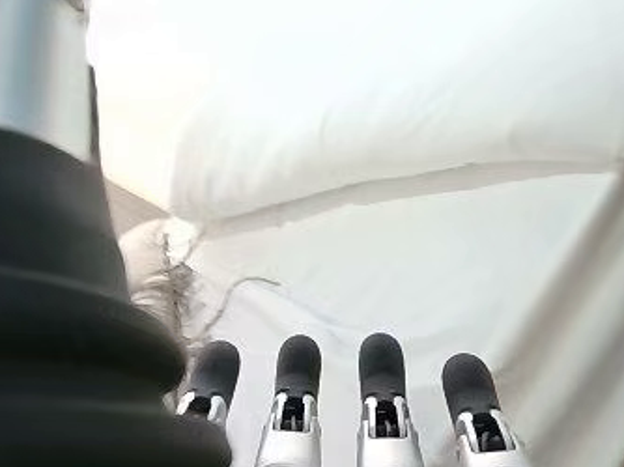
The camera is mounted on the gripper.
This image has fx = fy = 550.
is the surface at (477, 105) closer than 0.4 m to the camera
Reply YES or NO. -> NO
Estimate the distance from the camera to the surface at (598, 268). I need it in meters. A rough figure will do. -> 0.48 m
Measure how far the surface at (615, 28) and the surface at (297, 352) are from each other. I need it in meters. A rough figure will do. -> 0.44 m
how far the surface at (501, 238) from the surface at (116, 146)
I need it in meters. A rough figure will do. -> 2.81 m
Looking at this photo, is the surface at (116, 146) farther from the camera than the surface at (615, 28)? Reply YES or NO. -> YES
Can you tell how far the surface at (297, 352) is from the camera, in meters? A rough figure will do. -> 0.15 m
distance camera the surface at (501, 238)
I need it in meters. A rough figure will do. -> 0.53 m
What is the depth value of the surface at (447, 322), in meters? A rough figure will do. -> 0.53 m
